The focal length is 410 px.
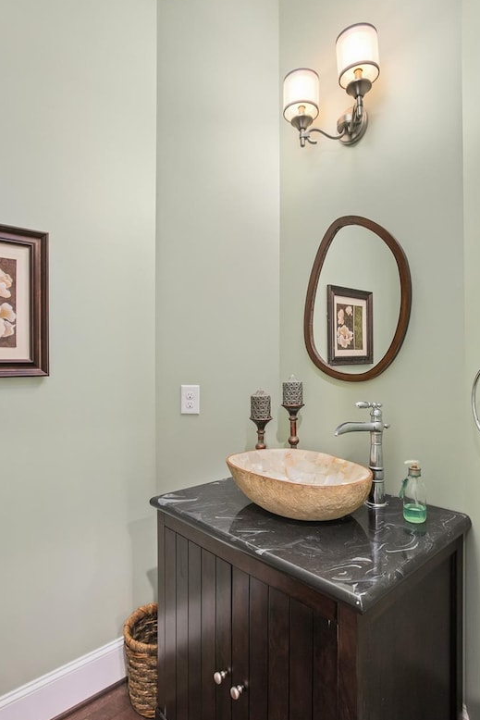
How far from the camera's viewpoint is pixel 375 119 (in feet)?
4.65

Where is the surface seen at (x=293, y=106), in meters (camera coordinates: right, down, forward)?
(0.20, -0.93, 1.52)

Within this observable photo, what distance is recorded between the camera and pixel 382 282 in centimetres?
138

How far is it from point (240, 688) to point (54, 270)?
4.62ft

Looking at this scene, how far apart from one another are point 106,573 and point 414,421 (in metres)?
1.31

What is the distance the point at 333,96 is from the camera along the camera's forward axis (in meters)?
1.54

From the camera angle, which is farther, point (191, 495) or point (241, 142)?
point (241, 142)

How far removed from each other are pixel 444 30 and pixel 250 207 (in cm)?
84

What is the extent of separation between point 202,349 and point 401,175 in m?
0.97

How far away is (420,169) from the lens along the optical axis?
1294 mm

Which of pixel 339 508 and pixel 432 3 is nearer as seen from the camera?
pixel 339 508

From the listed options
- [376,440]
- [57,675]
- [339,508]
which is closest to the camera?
[339,508]

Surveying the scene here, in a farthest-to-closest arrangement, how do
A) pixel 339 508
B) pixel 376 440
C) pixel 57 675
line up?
1. pixel 57 675
2. pixel 376 440
3. pixel 339 508

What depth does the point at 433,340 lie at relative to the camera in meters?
1.25

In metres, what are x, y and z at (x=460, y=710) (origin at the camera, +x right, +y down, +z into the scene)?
(0.63, 0.99, 1.15)

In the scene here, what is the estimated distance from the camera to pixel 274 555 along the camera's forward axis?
0.93 m

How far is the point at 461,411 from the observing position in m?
1.18

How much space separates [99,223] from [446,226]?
48.5 inches

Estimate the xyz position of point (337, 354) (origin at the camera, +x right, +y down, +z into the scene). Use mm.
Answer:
(359, -18, 1519)

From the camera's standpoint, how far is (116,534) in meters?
1.67

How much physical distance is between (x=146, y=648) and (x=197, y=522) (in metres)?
0.71

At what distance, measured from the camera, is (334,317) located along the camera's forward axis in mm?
1530

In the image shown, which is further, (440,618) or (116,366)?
(116,366)
